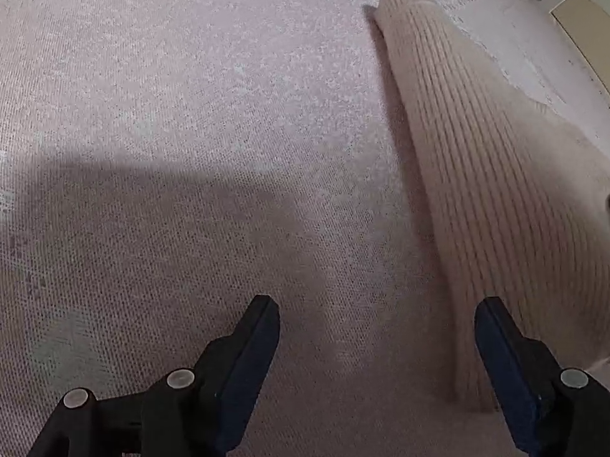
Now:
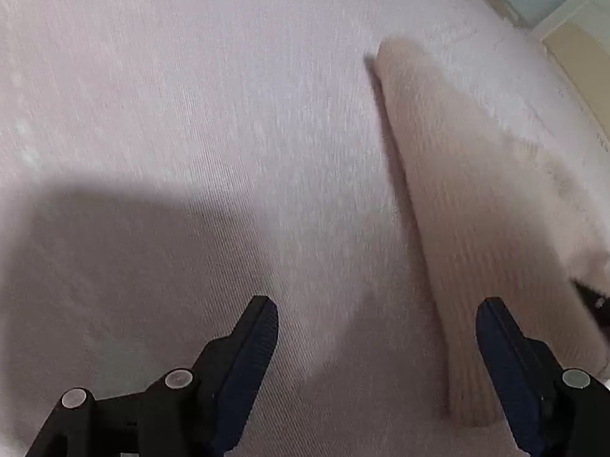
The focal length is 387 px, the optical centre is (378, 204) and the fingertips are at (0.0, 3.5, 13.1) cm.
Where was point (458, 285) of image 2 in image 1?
[466, 239]
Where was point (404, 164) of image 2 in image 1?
[405, 109]
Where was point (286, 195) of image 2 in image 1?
[267, 136]
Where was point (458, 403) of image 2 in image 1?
[465, 388]
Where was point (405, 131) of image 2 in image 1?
[407, 73]
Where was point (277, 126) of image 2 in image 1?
[260, 68]
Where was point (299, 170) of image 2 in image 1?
[283, 111]
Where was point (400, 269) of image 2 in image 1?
[401, 220]
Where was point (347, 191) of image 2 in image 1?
[339, 134]
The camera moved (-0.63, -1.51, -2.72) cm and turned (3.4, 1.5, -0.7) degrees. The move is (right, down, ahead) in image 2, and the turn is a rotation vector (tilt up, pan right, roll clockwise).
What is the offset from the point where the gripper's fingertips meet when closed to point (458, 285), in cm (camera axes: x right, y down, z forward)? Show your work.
Match in image 1: (466, 239)
Lens distortion: too large to triangulate
Depth by eye ≈ 20.0 cm
Right of the camera ≈ 4.3 cm
Down from the camera ≈ 4.3 cm
From the fingertips = (right, down, depth) - fingertips = (4.3, 4.3, 20.0) - (0.0, 3.5, 13.1) = (4.3, 0.8, 6.9) cm
Between the fingers? no
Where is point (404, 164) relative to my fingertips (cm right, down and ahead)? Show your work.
Match in image 1: (405, 109)
Lens distortion: small
Without the rotation = (405, 109) rotated by (-3.4, -1.5, 0.7) degrees = (396, 133)
Parallax in y = 133 - 164 = -31 px
Pixels from centre = 133 - 204 = -71 px
Depth = (focal length * move down - pixels from centre * move ahead) / parallax = (387 * (-1.51) - (-71) * (-2.72)) / (-31) = (-584.37 - 193.12) / (-31) = -777.49 / (-31) = 25.1 cm
Right of the camera = (x - centre x) * depth / focal length = (404 - 378) * 25.1 / 387 = 1.7 cm
Down from the camera = (y - centre y) * depth / focal length = (164 - 204) * 25.1 / 387 = -2.6 cm
From the fingertips = (right, down, depth) - fingertips = (1.7, -2.6, 25.1) - (0.0, 3.5, 13.1) = (1.7, -6.1, 12.0) cm
Between the fingers? no
